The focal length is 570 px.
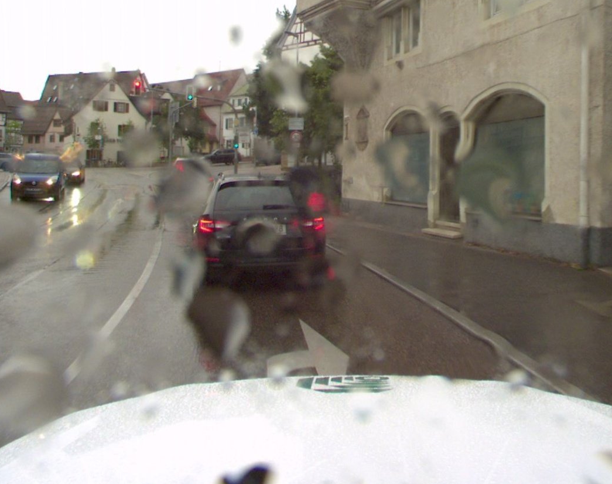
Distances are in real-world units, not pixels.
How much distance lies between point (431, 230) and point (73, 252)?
6888 millimetres

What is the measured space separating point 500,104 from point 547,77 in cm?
147

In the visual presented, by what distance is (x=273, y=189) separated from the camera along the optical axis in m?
6.84

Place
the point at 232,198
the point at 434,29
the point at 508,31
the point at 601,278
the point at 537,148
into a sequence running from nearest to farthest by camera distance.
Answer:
1. the point at 232,198
2. the point at 601,278
3. the point at 537,148
4. the point at 508,31
5. the point at 434,29

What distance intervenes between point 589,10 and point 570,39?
1.65 ft

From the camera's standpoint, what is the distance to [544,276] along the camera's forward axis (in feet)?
24.5

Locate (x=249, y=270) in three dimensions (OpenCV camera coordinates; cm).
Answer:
(-64, 31, 689)

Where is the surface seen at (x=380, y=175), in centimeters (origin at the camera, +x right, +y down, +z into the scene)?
(196, -172, 1447)

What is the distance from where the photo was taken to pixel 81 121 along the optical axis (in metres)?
70.3

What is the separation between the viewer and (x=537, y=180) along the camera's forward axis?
9.47 meters

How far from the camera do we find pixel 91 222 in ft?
52.8

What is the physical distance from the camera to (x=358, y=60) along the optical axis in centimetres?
1482

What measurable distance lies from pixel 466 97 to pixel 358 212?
19.2 feet

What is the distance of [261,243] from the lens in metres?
6.84

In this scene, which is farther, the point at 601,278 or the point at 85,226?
the point at 85,226

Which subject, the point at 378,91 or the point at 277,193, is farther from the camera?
the point at 378,91

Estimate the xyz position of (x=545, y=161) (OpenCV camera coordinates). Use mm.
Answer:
(3798, -1247, 8695)

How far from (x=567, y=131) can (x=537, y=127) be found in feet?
2.97

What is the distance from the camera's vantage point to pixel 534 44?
868cm

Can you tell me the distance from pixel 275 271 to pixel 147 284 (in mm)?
1476

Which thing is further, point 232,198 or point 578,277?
point 578,277

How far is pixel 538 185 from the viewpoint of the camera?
935cm

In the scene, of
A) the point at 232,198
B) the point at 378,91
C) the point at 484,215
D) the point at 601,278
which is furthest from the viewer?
the point at 378,91
